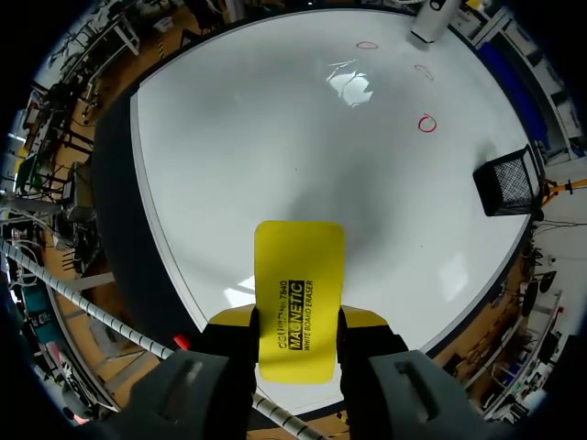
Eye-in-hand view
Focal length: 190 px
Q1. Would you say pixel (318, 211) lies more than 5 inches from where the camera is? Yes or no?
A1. yes

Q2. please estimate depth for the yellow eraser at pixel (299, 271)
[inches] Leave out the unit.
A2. 3.6

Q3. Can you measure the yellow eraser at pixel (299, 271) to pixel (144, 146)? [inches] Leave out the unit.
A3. 10.2

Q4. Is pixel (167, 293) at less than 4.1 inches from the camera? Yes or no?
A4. no

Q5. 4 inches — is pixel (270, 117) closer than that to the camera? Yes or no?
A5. no

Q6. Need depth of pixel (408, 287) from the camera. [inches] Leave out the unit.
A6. 7.1

